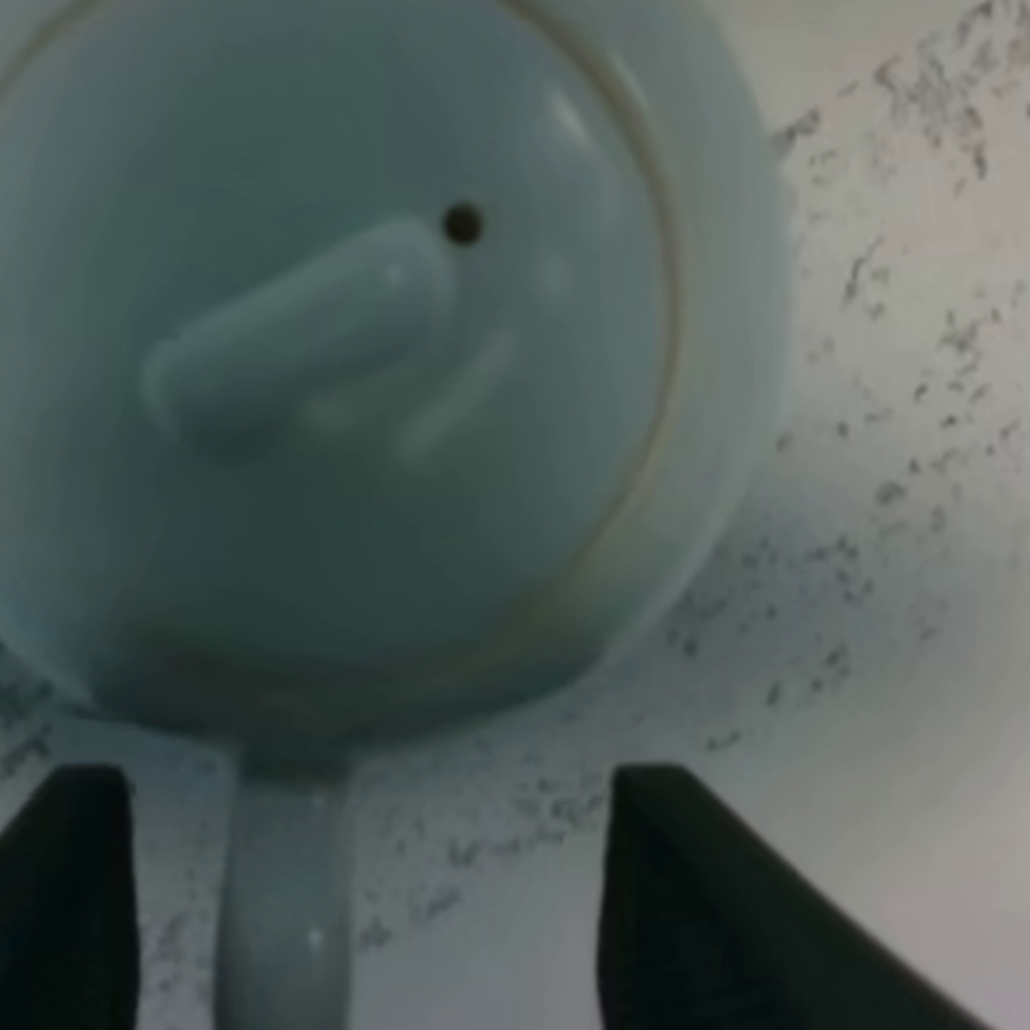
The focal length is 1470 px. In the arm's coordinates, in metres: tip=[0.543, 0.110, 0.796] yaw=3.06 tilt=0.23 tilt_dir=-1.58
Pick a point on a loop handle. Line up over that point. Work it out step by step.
Loop handle: pixel (285, 912)
Where the gripper would land: (377, 641)
Error right in the image ≈ -0.011 m
Error up in the image ≈ -0.033 m
Image right, in the arm's axes = (cos(yaw), sin(yaw)) = (cos(3.06), sin(3.06)) = (-0.997, 0.082)
Image up, in the arm's axes = (-sin(yaw), cos(yaw)) = (-0.082, -0.997)
Move = error right · image right + error up · image up = -0.011 · (-0.997, 0.082) + (-0.033) · (-0.082, -0.997) = (0.014, 0.032) m
New position = tip + move = (0.543, 0.110) + (0.014, 0.032) = (0.557, 0.142) m
Length of the move = √(0.014² + 0.032²) = 0.035 m
Already lined up (within 0.02 m)? 0.035 ≥ 0.02, so no
